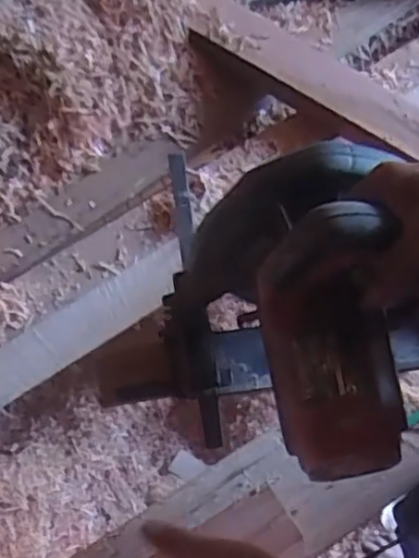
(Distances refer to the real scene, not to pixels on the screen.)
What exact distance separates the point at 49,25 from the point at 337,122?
348 mm

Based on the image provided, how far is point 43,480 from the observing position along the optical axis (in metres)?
1.20

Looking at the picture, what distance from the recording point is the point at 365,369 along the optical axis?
1.483 ft

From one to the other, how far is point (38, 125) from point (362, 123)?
38.0 centimetres

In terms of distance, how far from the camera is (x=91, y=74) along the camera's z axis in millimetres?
840

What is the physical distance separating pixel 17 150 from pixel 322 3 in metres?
0.44

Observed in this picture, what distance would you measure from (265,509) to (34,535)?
2.606 ft

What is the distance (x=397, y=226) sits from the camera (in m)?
0.41

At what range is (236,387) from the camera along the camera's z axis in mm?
568

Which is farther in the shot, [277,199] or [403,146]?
[403,146]

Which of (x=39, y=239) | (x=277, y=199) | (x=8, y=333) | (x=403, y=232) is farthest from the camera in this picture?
(x=39, y=239)

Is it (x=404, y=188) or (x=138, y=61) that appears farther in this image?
(x=138, y=61)

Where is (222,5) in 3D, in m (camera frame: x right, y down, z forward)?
(0.021, -0.329, 0.886)

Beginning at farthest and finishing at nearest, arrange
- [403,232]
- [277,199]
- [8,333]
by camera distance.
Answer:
[8,333] > [277,199] > [403,232]

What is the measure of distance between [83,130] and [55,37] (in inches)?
4.14

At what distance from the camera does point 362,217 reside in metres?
0.41

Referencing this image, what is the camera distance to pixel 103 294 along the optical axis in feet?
2.52

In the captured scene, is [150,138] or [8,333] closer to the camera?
[8,333]

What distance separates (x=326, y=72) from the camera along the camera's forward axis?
85.8 centimetres

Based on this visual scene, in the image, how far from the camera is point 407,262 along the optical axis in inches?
16.15

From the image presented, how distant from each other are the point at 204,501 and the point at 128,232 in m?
0.32

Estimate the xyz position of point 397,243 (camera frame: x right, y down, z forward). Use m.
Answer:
(0.118, -0.022, 0.410)

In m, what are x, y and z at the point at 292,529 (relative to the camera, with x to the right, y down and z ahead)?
(0.069, 0.211, 0.520)
